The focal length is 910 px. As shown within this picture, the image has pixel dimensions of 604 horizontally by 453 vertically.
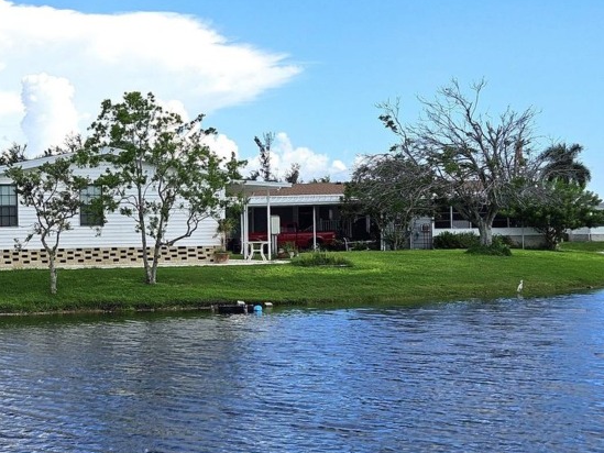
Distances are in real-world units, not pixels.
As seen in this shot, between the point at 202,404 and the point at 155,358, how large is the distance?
4.24 metres

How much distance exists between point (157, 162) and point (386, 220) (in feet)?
69.9

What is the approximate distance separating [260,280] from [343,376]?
51.6 ft

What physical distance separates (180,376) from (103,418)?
10.4 feet

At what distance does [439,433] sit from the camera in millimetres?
11899

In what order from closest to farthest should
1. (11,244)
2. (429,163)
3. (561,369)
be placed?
(561,369)
(11,244)
(429,163)

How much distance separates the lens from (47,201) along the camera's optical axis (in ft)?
93.4

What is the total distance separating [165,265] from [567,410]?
929 inches

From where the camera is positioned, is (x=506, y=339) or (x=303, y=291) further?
(x=303, y=291)

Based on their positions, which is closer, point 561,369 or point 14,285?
point 561,369

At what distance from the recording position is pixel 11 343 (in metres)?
20.1

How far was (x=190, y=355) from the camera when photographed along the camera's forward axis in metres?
18.1

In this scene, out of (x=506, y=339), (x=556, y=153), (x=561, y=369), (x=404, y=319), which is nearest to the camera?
(x=561, y=369)

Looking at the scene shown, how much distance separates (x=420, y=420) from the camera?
12619 millimetres

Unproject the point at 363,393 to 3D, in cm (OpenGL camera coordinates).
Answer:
(97, -264, -1450)

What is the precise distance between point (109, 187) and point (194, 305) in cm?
524

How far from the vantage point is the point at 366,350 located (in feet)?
62.0

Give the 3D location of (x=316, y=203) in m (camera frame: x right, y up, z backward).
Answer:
(0.80, 1.28, -51.62)

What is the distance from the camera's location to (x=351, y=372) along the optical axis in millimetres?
16346

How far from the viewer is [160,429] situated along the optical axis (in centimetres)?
1216

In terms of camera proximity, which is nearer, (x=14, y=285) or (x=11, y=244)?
(x=14, y=285)

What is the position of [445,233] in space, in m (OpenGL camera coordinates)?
(8.51, -0.42, -54.65)

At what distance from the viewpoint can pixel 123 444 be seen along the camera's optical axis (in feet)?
37.4
